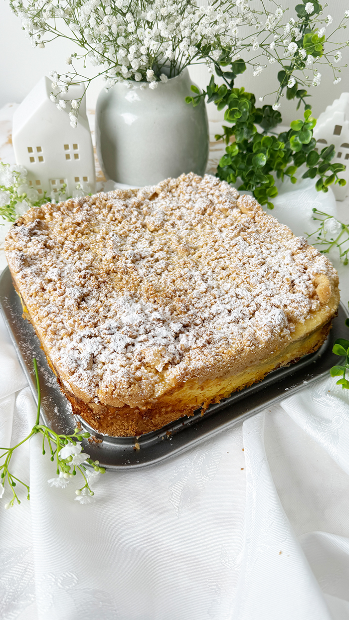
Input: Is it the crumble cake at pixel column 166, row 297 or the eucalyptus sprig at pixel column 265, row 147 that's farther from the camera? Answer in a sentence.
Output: Checking the crumble cake at pixel column 166, row 297 against the eucalyptus sprig at pixel column 265, row 147, the farther from the camera turns out to be the eucalyptus sprig.
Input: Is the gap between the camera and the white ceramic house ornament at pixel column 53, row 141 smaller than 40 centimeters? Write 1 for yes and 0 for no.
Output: 0
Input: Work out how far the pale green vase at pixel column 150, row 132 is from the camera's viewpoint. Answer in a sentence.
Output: From the viewpoint of this photo, the pale green vase at pixel column 150, row 132 is 65.0 centimeters away.
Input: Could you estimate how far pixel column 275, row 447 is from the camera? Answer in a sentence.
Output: The depth of pixel column 275, row 447 is 49.5 centimeters.
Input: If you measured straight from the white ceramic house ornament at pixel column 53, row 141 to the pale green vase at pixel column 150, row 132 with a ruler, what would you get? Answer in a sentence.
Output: Taking depth into account, the white ceramic house ornament at pixel column 53, row 141 and the pale green vase at pixel column 150, row 132 are 10.2 centimeters apart.
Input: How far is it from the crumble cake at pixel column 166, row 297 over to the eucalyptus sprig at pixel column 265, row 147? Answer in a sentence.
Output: Between the crumble cake at pixel column 166, row 297 and the eucalyptus sprig at pixel column 265, row 147, the distance is 24.2 centimeters.
